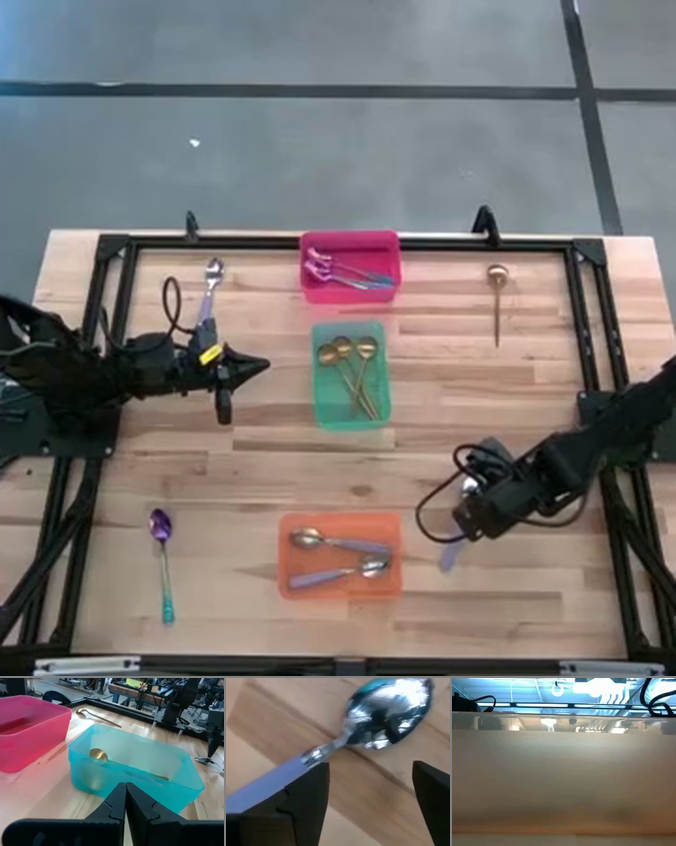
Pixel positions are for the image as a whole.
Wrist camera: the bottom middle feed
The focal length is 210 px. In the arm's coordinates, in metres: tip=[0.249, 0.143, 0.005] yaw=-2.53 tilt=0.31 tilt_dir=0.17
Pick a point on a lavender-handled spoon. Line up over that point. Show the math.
Lavender-handled spoon: pixel (356, 735)
Going straight down, the gripper lands at: (377, 762)
Gap right in the picture ≈ -0.010 m
Gap up in the picture ≈ 0.018 m
Picture right, in the arm's axes = (cos(yaw), sin(yaw)) = (cos(-2.53), sin(-2.53)) = (-0.819, -0.574)
Picture up, in the arm's axes = (-sin(yaw), cos(yaw)) = (0.574, -0.819)
Move = gap right * picture right + gap up * picture up = -0.010 * (-0.819, -0.574) + 0.018 * (0.574, -0.819) = (0.019, -0.009) m
New position = tip + move = (0.249, 0.143) + (0.019, -0.009) = (0.268, 0.134) m
Length of the move = sqrt(0.019^2 + (-0.009)^2) = 0.021 m
Already lined up (within 0.02 m)? 0.021 >= 0.02, so no
